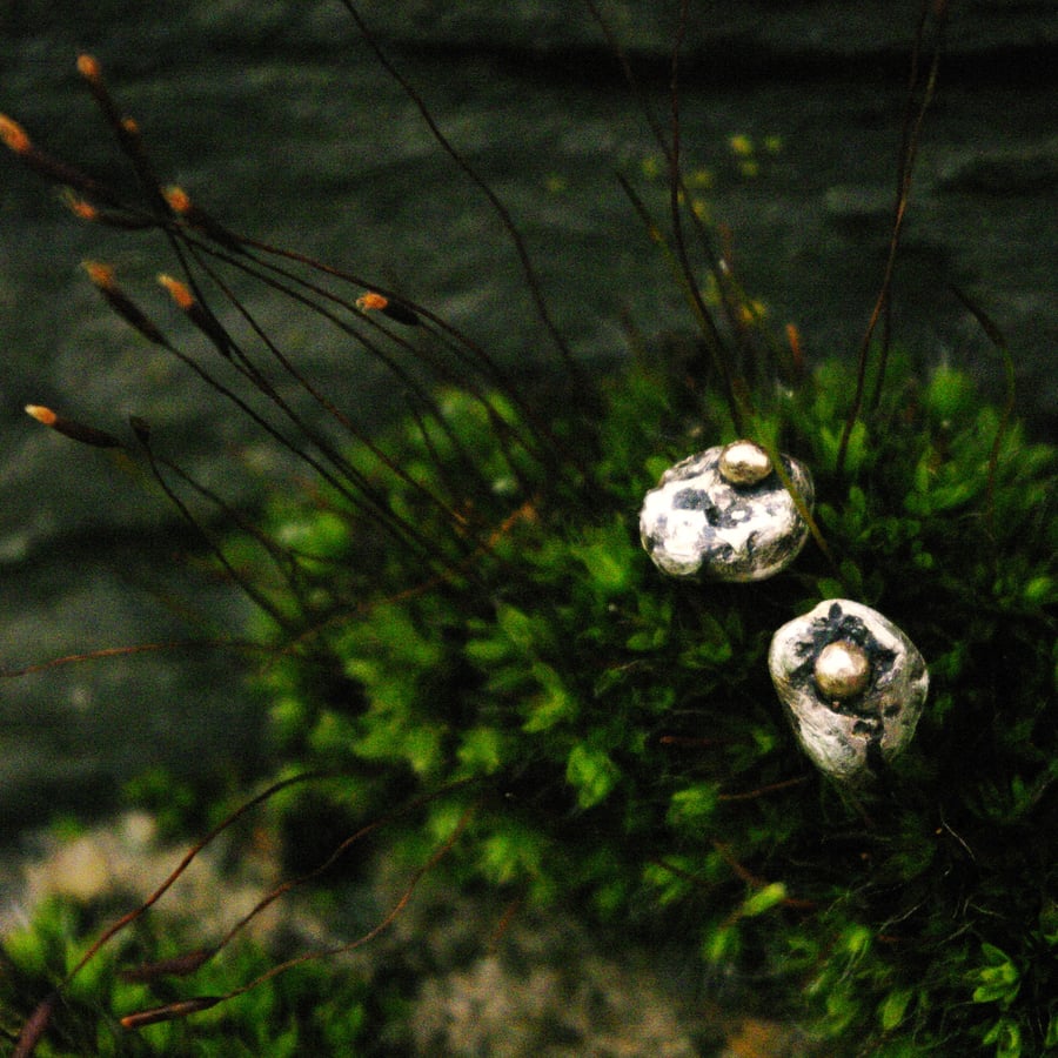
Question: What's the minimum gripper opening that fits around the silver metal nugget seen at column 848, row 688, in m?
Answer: 0.008 meters

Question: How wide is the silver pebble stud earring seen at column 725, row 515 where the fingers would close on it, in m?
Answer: 0.008 meters

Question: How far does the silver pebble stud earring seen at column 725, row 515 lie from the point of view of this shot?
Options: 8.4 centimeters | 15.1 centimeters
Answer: 8.4 centimeters

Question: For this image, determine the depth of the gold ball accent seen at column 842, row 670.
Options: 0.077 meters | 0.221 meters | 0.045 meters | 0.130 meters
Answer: 0.077 meters

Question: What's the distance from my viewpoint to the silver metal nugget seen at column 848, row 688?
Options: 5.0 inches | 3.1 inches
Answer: 3.1 inches

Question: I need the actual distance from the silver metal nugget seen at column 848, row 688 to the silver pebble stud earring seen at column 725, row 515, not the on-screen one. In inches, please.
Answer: 0.5 inches

